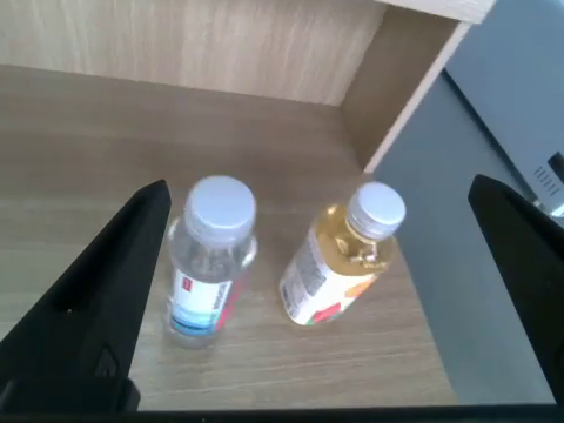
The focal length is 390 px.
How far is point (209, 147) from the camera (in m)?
0.500
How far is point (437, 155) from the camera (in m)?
1.946
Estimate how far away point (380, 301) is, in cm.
44.8
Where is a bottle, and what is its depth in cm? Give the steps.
Position in the image: (344, 254)
Endpoints: (311, 225), (372, 281)
Apparent span = sqrt((372 - 311)**2 + (281 - 225)**2) = 83 px
True span ~ 6.6 cm
Depth = focal length * true span / apparent span = 390 * 6.6 / 83 = 31.0 cm
